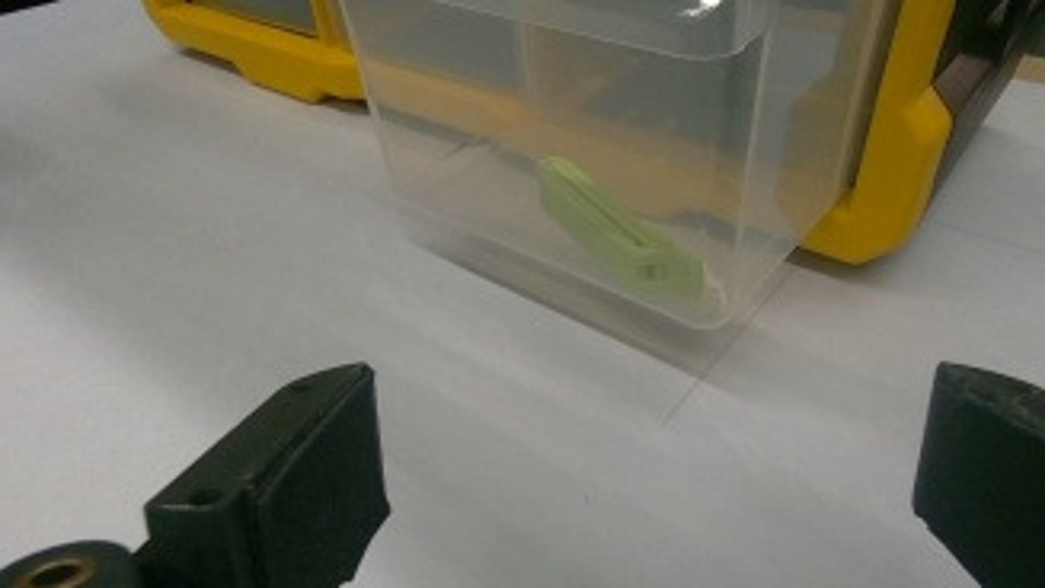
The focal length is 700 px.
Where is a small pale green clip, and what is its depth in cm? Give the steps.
Position in the image: (653, 263)
Edge pixels: (540, 178), (695, 295)
Span in the image = sqrt((695 - 540)^2 + (295 - 178)^2) = 194 px
Actual span: about 4.5 cm
Depth = focal length * actual span / span in the image = 700 * 4.5 / 194 = 16.2 cm
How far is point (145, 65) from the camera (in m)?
0.36
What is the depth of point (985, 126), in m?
0.30
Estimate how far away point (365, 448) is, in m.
0.09
